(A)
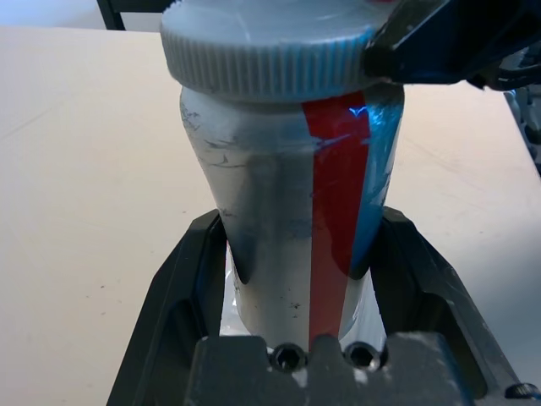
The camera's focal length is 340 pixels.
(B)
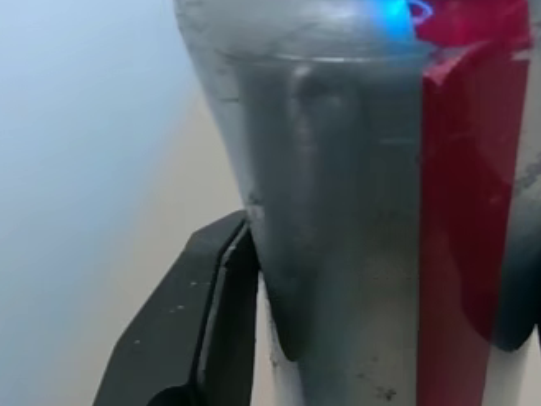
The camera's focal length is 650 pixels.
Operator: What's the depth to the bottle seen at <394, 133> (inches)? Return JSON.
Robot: {"value_in": 2.7}
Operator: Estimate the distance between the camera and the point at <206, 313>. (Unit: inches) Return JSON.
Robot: {"value_in": 3.6}
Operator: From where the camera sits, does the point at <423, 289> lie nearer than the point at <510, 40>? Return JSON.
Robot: {"value": false}
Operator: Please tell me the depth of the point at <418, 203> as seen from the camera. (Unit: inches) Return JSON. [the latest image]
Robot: {"value_in": 3.0}
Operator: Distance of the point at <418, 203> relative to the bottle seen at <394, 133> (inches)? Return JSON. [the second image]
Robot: {"value_in": 0.4}
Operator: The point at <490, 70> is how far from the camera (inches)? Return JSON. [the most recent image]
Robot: {"value_in": 2.6}
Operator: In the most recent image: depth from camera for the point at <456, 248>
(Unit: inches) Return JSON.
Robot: {"value_in": 3.2}
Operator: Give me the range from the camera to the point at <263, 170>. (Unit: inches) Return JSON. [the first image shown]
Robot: {"value_in": 2.9}
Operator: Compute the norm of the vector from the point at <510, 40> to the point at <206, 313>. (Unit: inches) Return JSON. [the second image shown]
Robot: {"value_in": 2.1}
